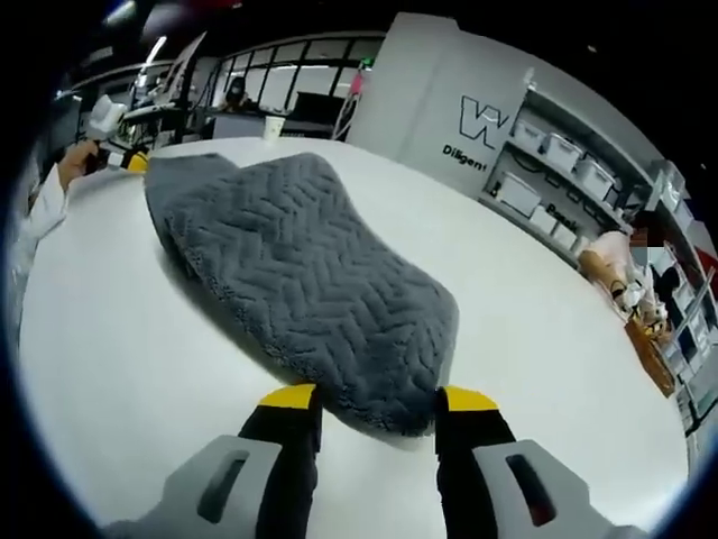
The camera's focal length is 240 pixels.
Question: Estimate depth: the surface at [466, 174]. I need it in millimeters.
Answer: About 2271 mm.

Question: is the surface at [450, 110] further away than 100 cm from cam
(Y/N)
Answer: Y.

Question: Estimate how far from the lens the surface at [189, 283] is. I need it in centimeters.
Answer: About 14.5 cm.

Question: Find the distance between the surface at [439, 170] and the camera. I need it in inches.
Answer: About 94.1 in.

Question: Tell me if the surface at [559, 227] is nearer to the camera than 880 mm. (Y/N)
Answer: N.

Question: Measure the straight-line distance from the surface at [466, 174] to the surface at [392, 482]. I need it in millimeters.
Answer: About 2718 mm.

